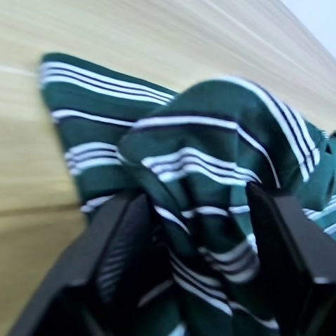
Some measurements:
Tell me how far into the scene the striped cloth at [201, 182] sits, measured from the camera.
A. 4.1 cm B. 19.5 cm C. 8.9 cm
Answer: C
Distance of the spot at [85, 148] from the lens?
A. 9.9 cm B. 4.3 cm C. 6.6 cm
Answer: A
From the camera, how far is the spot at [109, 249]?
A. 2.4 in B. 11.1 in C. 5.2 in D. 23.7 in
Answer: A
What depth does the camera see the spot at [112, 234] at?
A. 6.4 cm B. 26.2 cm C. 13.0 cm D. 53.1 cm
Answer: A
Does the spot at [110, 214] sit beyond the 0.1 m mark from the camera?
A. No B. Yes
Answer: A
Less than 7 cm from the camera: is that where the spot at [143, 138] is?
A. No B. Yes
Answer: A
